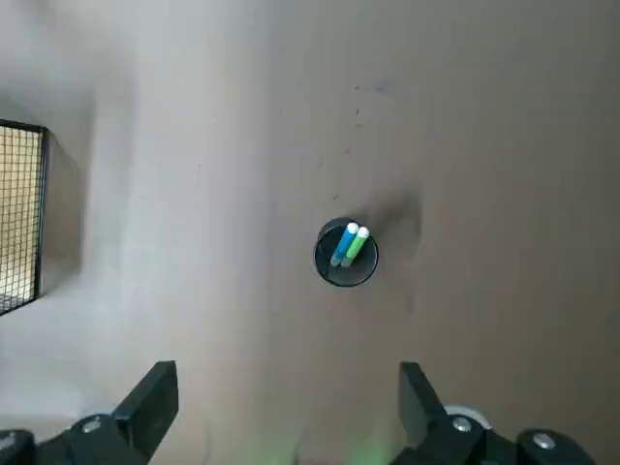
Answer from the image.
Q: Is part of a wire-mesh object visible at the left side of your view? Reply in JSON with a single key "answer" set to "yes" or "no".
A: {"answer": "yes"}
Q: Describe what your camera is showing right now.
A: Looking down at a plain, pale surface, I see a small black round holder with a blue and a green marker in it, part of a black wire-mesh basket at the left edge, and black gripper fingers at the bottom.
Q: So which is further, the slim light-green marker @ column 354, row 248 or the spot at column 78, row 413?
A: spot at column 78, row 413
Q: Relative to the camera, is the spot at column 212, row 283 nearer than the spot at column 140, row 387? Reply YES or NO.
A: NO
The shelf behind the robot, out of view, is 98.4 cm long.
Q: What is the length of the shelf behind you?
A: 98.4 cm
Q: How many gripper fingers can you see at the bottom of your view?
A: Two
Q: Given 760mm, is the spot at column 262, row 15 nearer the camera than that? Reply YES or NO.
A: YES
